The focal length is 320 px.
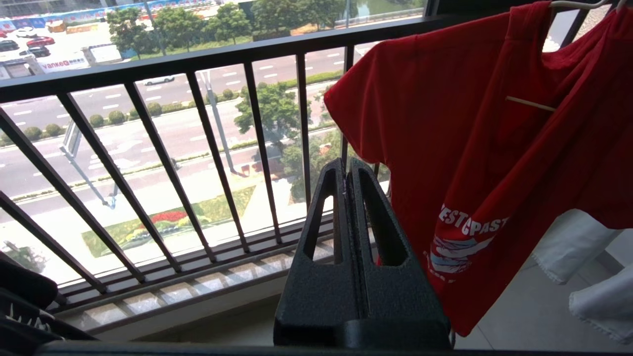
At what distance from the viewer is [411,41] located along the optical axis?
14.92 inches

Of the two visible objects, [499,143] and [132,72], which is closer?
[499,143]

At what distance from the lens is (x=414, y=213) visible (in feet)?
1.678

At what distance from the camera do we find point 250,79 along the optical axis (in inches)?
30.13

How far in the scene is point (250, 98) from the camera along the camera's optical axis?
2.616 ft

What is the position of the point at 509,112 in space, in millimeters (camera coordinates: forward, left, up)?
(380, -227, 83)

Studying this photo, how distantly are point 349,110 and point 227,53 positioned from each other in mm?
373

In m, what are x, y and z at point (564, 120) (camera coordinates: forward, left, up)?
(0.344, -0.265, 0.067)

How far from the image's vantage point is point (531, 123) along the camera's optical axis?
1.228ft

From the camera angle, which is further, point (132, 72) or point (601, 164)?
point (132, 72)

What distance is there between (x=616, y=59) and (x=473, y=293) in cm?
41.4

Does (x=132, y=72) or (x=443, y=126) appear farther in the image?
(x=132, y=72)

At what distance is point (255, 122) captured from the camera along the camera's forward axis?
0.849 meters

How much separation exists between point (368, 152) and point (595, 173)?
271 millimetres

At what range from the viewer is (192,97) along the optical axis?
75.1 cm

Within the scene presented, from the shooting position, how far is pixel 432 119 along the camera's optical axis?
1.375 feet

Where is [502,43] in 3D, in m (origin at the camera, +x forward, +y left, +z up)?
(0.352, -0.203, 0.153)

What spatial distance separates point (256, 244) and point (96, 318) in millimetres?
576

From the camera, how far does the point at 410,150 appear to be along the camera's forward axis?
44.9 cm

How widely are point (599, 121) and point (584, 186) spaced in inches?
3.34

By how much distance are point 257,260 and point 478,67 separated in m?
1.019
